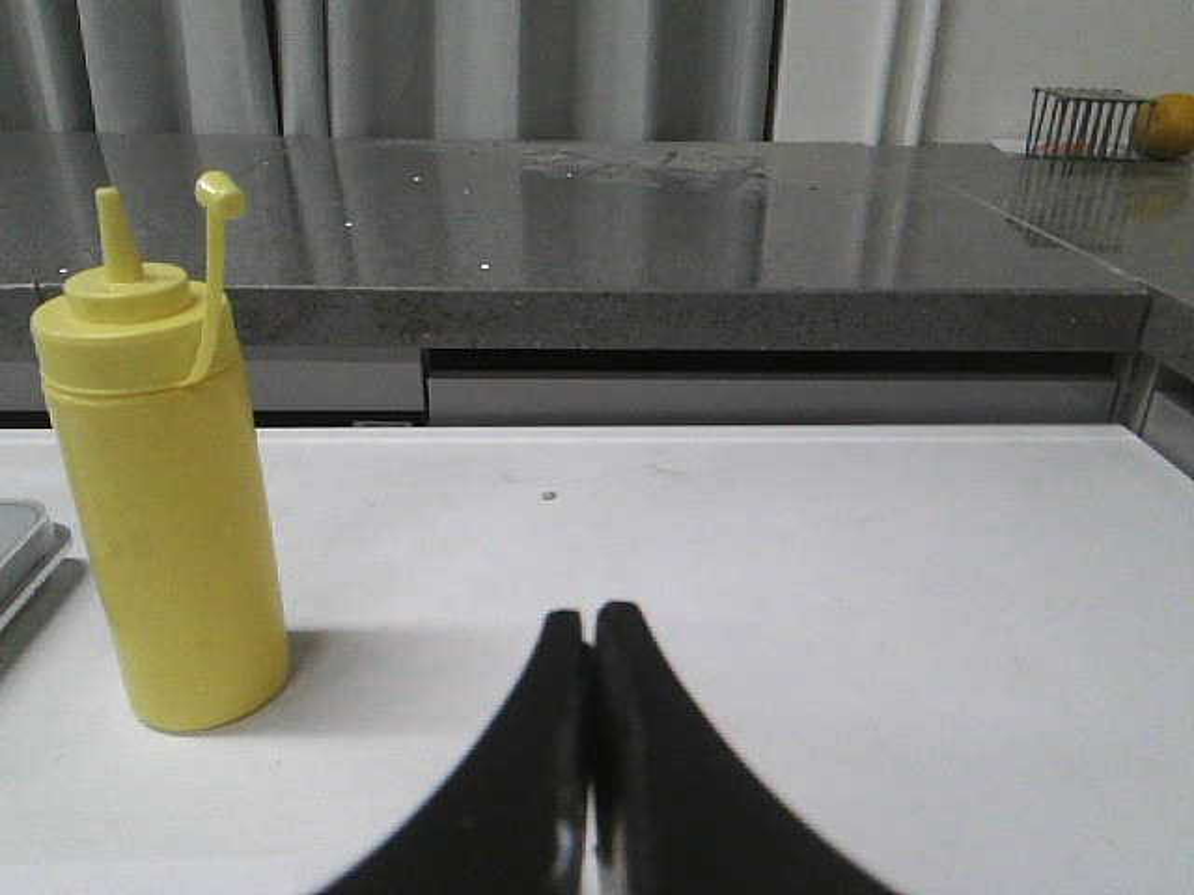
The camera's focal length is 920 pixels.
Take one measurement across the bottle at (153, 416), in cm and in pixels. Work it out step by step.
True size ≈ 17.9 cm
Edge pixels: (137, 248), (183, 729)
Apparent size = √((183 − 137)² + (729 − 248)²) = 483 px
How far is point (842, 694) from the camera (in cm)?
37.8
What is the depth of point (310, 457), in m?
0.563
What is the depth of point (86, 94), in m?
1.111
